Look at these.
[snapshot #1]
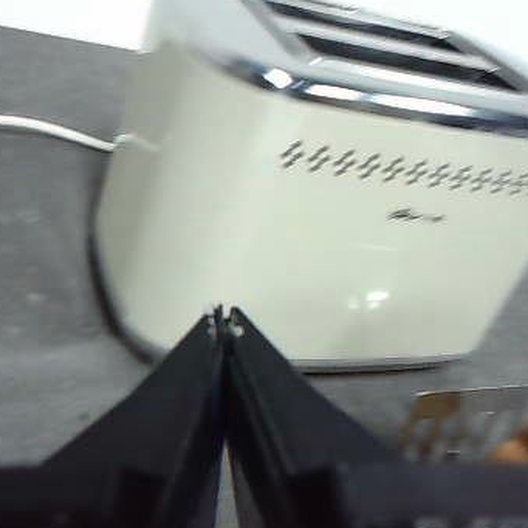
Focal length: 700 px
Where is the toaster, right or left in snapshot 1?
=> Right.
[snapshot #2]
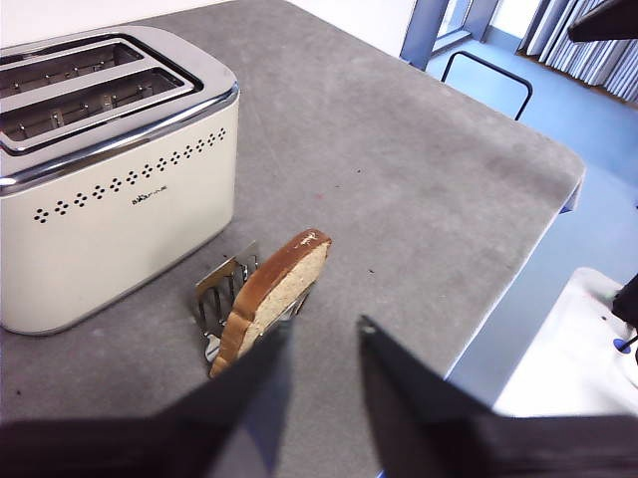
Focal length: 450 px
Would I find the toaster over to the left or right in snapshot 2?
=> Left.
